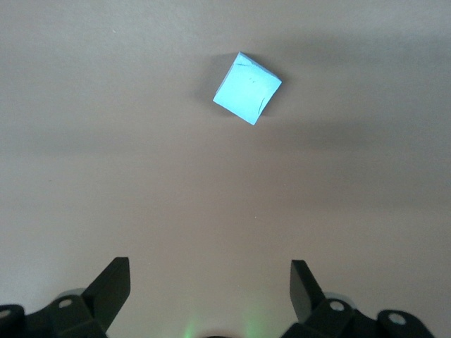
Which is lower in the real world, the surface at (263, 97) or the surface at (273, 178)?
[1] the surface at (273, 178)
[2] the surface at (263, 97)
[1]
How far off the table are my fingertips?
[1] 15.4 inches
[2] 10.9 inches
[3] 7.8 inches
[2]
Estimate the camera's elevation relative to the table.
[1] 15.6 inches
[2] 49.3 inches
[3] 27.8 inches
[1]
